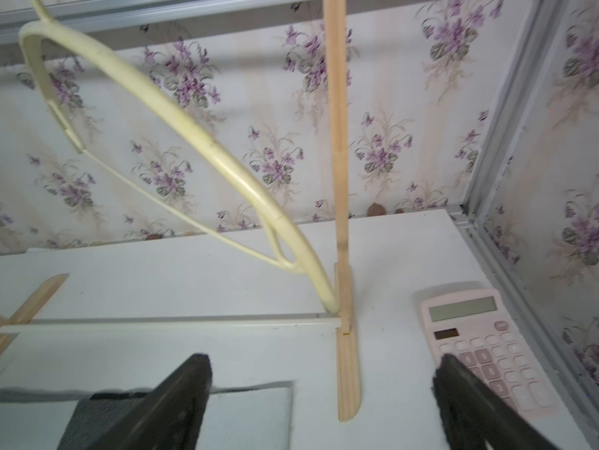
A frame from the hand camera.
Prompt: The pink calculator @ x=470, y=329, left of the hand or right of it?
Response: right

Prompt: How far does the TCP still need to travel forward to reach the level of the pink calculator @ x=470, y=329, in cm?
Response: 18.8

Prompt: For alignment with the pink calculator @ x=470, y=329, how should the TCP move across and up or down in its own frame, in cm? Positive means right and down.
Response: [20.8, 18.6]

